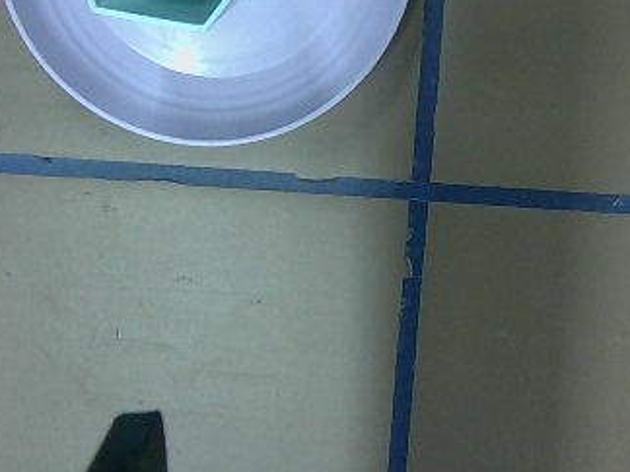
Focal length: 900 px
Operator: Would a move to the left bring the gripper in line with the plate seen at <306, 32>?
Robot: Yes.
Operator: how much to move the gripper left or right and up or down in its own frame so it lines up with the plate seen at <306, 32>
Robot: It's 4.4 centimetres left and 6.0 centimetres up.
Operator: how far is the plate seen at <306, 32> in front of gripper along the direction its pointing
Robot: Around 30.0 centimetres forward.
